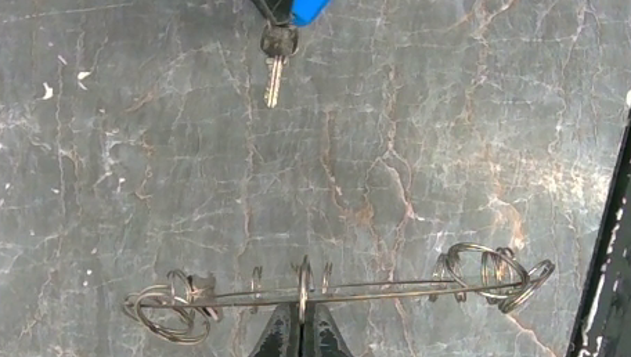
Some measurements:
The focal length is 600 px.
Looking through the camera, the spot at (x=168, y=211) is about 36.9 centimeters away.
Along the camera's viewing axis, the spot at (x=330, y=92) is 37.3 centimeters out.
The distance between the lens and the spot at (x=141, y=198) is 37.1 centimeters.
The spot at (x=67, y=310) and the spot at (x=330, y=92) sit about 21.1 centimeters from each other.
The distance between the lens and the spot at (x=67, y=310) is 36.4 centimeters.
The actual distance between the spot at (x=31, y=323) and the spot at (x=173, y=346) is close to 9.2 centimeters.
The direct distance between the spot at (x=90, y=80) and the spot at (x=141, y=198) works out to 8.3 centimeters.
